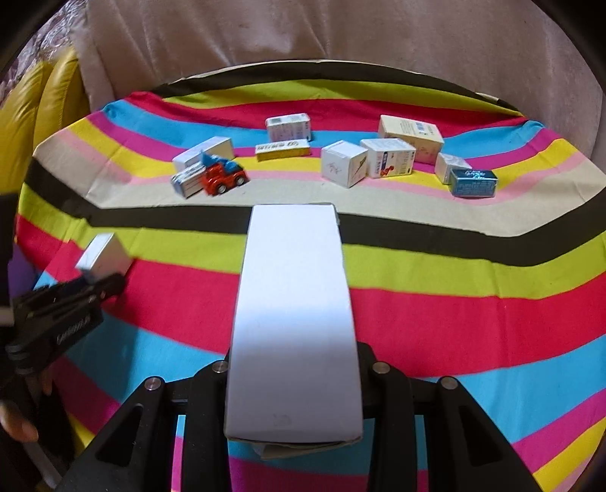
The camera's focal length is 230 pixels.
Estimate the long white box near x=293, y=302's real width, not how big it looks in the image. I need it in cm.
4.0 centimeters

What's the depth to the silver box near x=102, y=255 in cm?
15.2 centimeters

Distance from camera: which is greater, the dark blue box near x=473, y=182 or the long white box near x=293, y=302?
The dark blue box

